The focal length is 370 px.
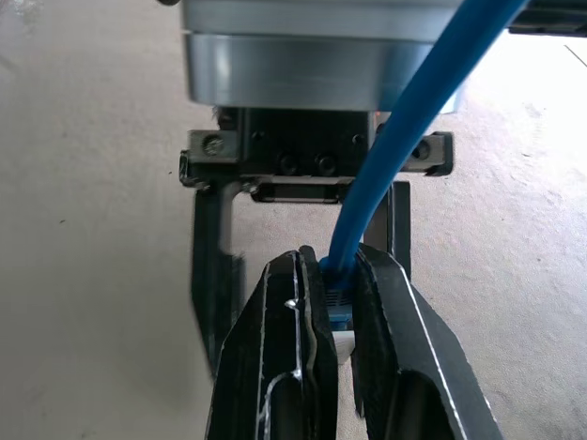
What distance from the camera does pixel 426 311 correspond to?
67mm

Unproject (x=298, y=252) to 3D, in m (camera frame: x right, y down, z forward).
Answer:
(0.001, 0.008, 0.087)

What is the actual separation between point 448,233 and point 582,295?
0.187 feet

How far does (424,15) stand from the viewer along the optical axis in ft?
0.219

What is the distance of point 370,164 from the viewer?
6.6 centimetres

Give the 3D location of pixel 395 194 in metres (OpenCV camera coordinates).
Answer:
(0.035, -0.009, 0.129)

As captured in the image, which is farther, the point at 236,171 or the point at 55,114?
the point at 55,114

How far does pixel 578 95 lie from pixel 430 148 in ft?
0.585

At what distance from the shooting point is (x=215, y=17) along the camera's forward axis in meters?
0.069

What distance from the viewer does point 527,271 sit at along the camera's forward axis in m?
0.156

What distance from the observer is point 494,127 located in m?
0.203

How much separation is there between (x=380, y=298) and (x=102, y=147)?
0.171 metres

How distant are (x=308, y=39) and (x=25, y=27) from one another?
265 millimetres

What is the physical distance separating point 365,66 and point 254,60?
0.072 ft

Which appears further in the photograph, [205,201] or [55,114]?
[55,114]

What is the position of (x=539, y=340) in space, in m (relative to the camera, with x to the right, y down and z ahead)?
(0.094, 0.046, 0.141)

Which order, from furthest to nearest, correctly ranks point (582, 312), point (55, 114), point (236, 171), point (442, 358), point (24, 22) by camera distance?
point (24, 22), point (55, 114), point (582, 312), point (236, 171), point (442, 358)

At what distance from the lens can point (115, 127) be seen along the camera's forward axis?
0.634 feet

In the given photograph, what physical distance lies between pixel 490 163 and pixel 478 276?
6.7cm

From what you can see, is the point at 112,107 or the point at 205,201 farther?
the point at 112,107

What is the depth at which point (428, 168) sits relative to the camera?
0.370ft

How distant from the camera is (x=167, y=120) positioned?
0.645 feet

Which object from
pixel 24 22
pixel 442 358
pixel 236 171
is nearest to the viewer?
pixel 442 358
